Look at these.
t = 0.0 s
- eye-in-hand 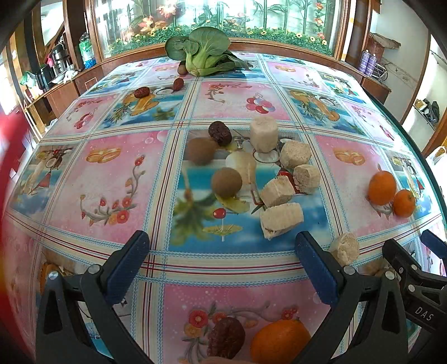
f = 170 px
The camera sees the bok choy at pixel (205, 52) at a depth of 24.4 centimetres.
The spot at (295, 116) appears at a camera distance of 20.1 centimetres.
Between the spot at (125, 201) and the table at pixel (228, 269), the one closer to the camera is the table at pixel (228, 269).
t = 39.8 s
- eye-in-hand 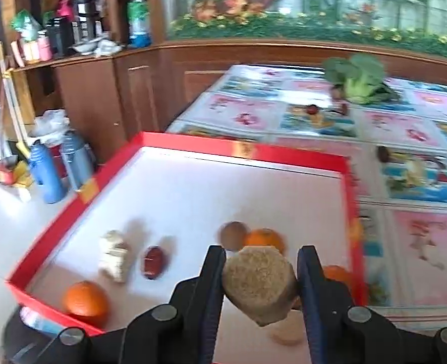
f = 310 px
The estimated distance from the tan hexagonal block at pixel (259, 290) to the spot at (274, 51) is 139.9 centimetres.
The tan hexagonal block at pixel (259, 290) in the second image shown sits 9.9 centimetres from the camera.
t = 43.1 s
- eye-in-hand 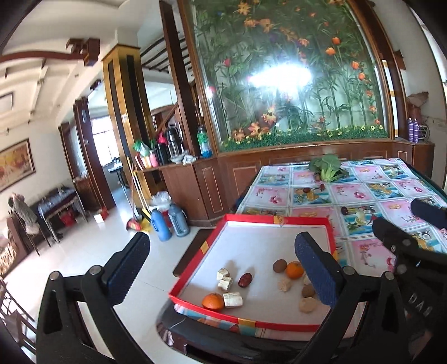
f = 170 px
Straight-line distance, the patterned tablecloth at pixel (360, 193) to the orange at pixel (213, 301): 53.0 centimetres.
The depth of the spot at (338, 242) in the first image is 9.6 centimetres.
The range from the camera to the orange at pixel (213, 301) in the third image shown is 20.7 centimetres.
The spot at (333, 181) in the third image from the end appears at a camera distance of 14.1 centimetres.
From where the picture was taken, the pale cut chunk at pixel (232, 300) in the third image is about 21.3 centimetres away.
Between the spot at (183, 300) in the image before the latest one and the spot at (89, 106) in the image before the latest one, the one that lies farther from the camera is the spot at (89, 106) in the image before the latest one.
